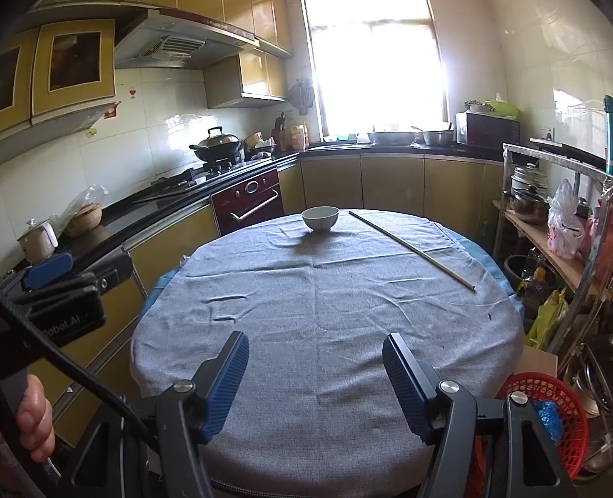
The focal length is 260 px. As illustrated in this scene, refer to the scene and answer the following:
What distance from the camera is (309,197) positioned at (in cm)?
184.7

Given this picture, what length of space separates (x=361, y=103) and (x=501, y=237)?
1.683 meters

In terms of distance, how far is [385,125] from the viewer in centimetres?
194.5

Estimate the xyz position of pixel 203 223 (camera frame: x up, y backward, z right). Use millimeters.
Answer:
(103, -928, -394)

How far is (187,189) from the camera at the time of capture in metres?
0.910

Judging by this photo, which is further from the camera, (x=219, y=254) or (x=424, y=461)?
(x=219, y=254)

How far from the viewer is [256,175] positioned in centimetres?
124.7

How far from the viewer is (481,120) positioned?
4.276 ft

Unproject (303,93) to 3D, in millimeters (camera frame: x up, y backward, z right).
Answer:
(1410, -2008, -37)

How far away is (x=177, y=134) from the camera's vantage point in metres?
1.359

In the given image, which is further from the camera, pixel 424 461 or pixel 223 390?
pixel 424 461

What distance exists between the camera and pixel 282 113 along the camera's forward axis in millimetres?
2062

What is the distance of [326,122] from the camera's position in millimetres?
2170

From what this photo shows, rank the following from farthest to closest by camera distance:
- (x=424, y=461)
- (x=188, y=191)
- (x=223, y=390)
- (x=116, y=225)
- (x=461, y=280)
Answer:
(x=188, y=191) > (x=116, y=225) > (x=461, y=280) > (x=424, y=461) > (x=223, y=390)

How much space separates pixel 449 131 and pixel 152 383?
6.996ft

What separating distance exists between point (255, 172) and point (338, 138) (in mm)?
1241

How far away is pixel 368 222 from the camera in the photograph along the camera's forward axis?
0.797 metres

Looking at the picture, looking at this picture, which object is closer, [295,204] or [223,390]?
[223,390]

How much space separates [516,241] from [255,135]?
198.8cm

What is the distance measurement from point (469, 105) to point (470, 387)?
191.9 centimetres

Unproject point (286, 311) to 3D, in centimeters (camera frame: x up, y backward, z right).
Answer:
(-11.6, -46.3, -3.8)

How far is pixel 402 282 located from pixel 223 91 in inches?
67.59

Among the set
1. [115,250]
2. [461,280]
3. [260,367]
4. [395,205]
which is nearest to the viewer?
[260,367]
